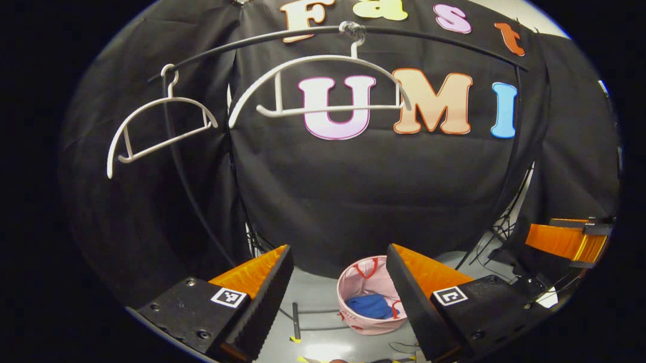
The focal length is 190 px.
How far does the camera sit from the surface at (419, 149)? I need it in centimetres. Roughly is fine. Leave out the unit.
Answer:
65
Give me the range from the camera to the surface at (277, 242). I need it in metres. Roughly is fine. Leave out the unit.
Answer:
1.04
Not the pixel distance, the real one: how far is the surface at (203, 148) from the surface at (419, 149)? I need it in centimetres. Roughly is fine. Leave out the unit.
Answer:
85
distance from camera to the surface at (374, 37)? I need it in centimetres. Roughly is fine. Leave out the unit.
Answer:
50
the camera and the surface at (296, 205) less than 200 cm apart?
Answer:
Yes.
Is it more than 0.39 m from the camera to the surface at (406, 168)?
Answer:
Yes.
